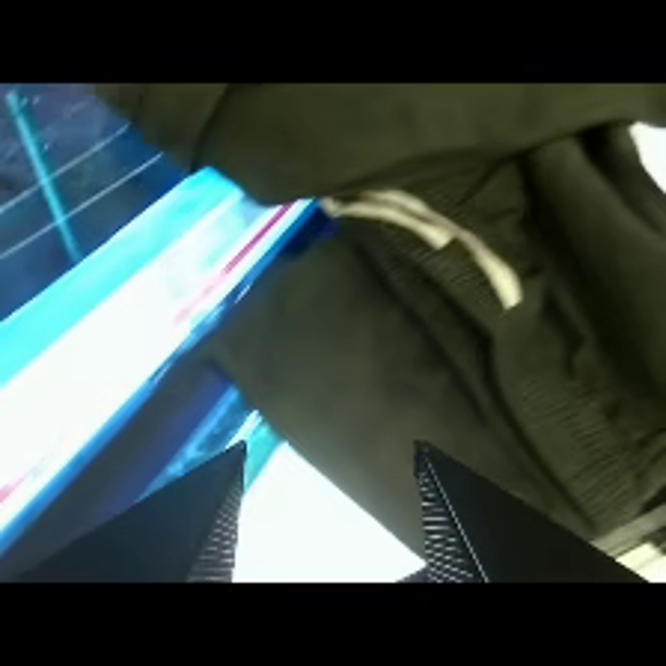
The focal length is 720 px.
estimated depth of pixel (399, 453):
43 centimetres
depth at pixel (239, 182):
44 centimetres
pixel (272, 191) distance from viewpoint:
44 centimetres
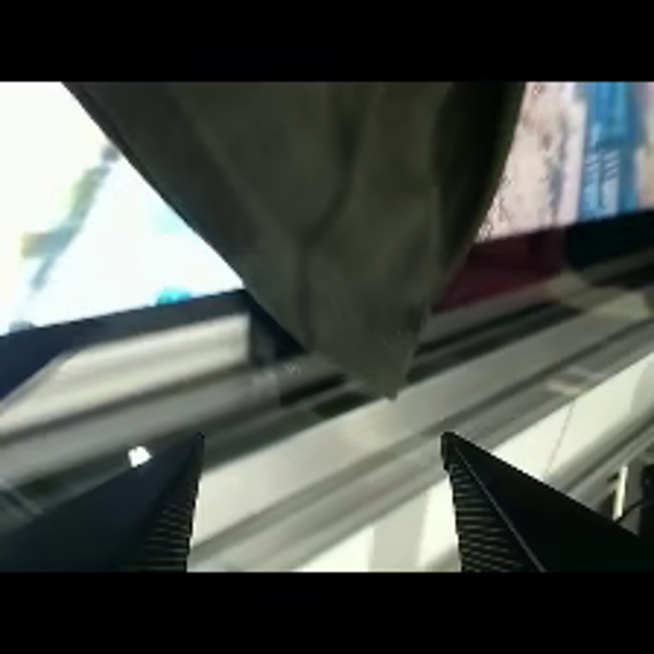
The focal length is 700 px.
estimated depth of pixel (86, 188):
19 centimetres
depth at pixel (56, 118):
18 centimetres
pixel (506, 378) distance from viewpoint:
37 centimetres
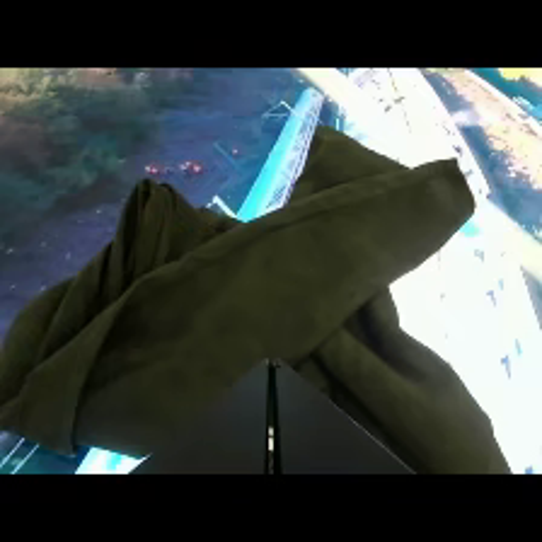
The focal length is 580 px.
estimated depth of pixel (497, 112):
67 centimetres
depth at pixel (187, 296):
48 centimetres
pixel (352, 139) distance from viewpoint:
61 centimetres
